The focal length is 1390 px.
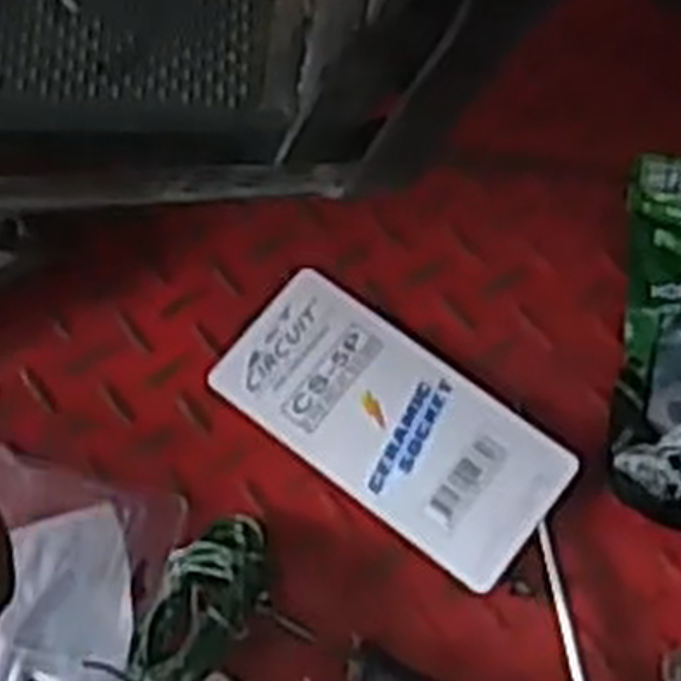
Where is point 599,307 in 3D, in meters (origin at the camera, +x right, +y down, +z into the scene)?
(0.113, -0.015, 0.610)

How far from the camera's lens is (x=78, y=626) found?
56.2 cm

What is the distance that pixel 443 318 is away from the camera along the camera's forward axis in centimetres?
61.4

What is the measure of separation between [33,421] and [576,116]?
0.282 metres

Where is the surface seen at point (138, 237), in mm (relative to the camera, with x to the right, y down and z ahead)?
(-89, -46, 607)

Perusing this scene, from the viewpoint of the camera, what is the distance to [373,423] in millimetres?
590

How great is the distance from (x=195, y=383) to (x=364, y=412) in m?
0.074

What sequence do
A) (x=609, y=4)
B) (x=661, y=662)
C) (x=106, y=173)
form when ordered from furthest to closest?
(x=609, y=4) > (x=661, y=662) > (x=106, y=173)

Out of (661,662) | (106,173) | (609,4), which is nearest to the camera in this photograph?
(106,173)

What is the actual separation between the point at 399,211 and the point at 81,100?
0.995 ft

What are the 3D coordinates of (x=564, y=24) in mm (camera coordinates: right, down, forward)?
(104, -146, 637)

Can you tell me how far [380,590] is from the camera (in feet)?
1.867

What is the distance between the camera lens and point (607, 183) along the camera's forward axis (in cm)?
63.6

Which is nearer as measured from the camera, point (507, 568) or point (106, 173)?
point (106, 173)

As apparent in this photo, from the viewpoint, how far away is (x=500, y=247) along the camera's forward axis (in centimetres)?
62.9

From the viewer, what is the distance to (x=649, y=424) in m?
0.588

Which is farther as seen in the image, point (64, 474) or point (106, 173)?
point (64, 474)

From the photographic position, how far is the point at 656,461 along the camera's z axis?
0.573 meters

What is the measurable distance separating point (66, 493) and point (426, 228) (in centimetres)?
19.8

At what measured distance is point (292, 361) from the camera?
0.602 metres

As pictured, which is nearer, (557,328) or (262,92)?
(262,92)

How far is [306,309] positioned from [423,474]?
0.090m

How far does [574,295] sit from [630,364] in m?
0.042
